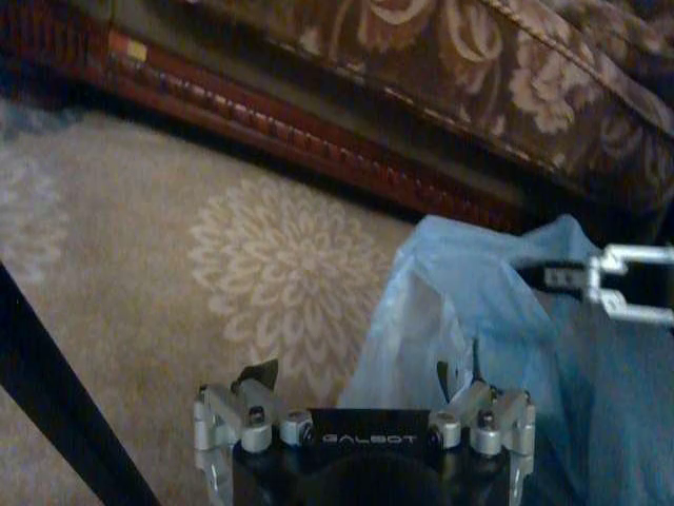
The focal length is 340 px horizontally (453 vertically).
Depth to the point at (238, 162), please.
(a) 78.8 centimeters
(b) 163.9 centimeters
(a)
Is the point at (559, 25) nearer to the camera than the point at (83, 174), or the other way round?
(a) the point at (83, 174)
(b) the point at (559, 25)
(a)
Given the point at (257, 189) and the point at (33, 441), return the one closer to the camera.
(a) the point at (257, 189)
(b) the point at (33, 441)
(b)
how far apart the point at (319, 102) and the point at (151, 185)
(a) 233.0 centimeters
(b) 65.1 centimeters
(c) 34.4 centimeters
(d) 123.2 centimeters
(c)
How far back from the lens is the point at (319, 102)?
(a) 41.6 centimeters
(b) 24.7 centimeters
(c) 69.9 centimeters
(c)
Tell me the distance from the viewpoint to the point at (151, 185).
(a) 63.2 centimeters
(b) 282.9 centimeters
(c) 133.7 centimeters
(a)
